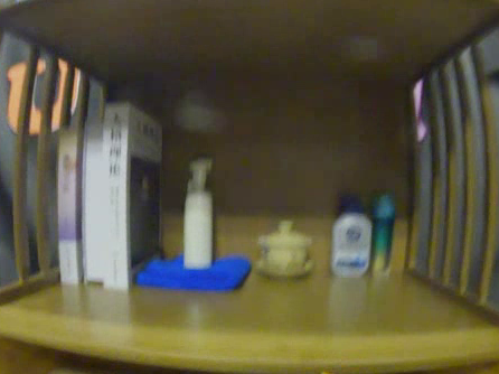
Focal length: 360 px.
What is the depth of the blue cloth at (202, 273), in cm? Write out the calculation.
True size ≈ 14.7 cm
Edge pixels: (138, 273), (247, 273)
Apparent size = 247 - 138 = 109 px
Depth = focal length * true size / apparent size = 360 * 14.7 / 109 = 48.6 cm
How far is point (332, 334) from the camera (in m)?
0.302
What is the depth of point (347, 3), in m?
0.289
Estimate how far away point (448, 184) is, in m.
0.405
